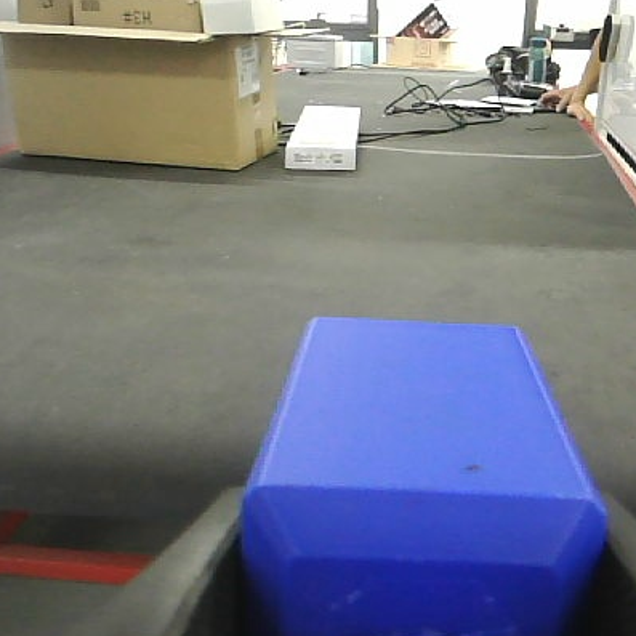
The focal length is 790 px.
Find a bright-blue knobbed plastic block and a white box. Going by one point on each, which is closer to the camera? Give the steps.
Bright-blue knobbed plastic block: at (423, 503), depth ≈ 9.6 cm
White box: at (322, 141), depth ≈ 163.6 cm
Compare the depths: 9.6 < 163.6
Closer to the camera: bright-blue knobbed plastic block
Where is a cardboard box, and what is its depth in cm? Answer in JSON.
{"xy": [98, 93], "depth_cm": 151.6}
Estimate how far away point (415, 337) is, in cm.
16.1
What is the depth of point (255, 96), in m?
1.605
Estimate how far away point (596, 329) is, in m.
0.871
